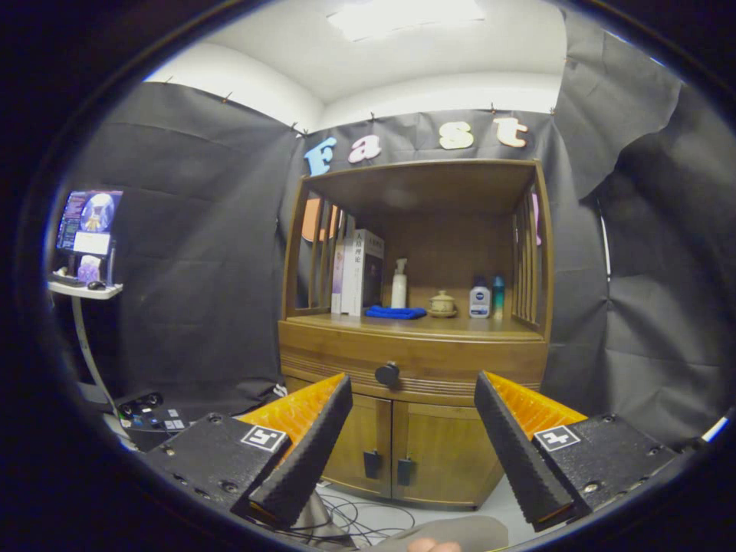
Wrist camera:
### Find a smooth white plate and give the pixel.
Smooth white plate not found

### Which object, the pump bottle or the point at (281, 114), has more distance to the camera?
The point at (281, 114)

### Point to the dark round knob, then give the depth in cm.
(388, 374), 38 centimetres

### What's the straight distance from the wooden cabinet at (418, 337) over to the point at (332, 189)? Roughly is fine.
49 centimetres

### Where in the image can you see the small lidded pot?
(443, 303)

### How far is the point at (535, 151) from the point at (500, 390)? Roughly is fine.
136 centimetres

